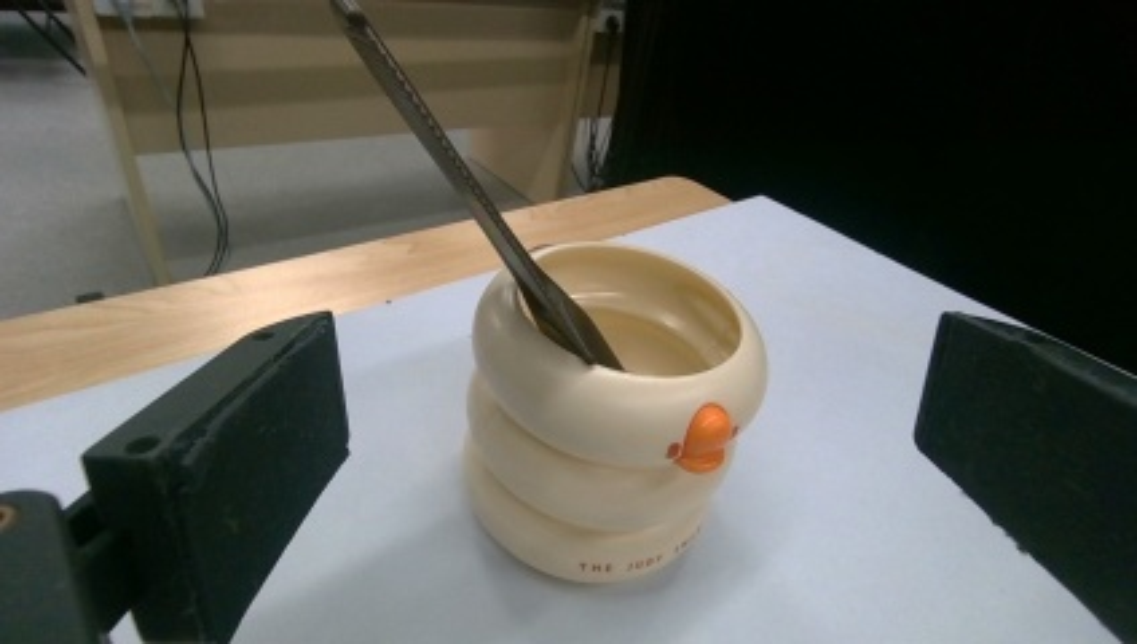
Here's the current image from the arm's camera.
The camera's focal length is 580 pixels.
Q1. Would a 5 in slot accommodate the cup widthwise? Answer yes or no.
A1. yes

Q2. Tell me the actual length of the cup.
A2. approximately 5.0 in

